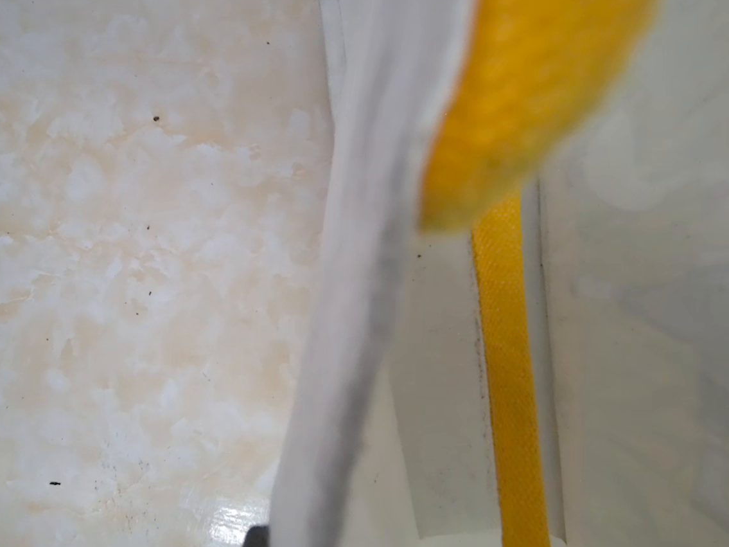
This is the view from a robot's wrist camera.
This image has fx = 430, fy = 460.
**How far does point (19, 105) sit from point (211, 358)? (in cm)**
19.5 centimeters

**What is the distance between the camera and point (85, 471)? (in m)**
0.248 meters

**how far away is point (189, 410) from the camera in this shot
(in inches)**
10.0 inches

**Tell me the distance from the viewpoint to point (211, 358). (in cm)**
25.7 centimeters

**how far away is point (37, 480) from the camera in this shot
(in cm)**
24.4 centimeters

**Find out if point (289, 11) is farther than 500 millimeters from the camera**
nope

